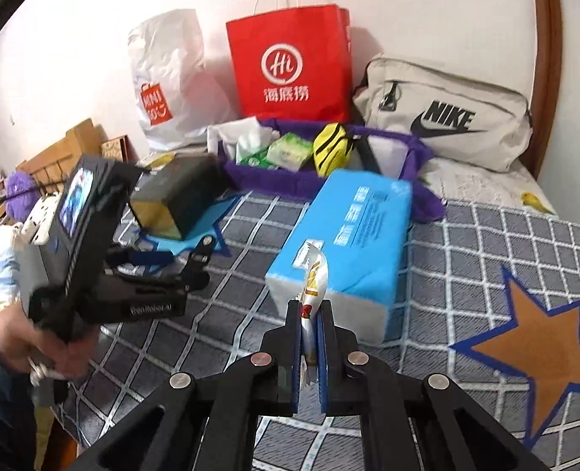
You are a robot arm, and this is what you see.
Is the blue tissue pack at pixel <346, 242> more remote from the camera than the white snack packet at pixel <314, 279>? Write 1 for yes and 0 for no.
1
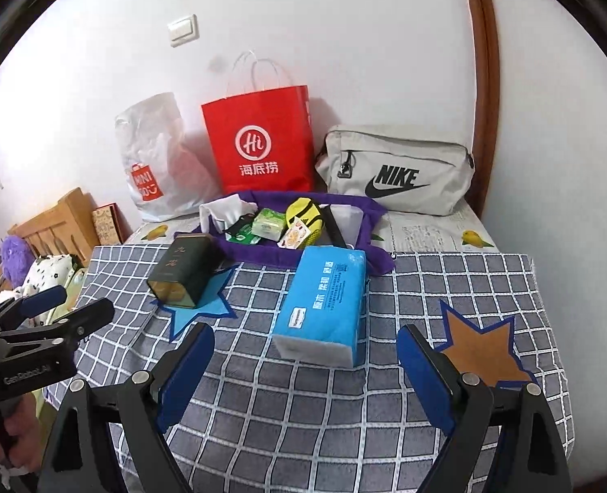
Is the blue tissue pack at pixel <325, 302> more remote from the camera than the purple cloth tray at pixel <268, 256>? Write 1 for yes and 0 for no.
0
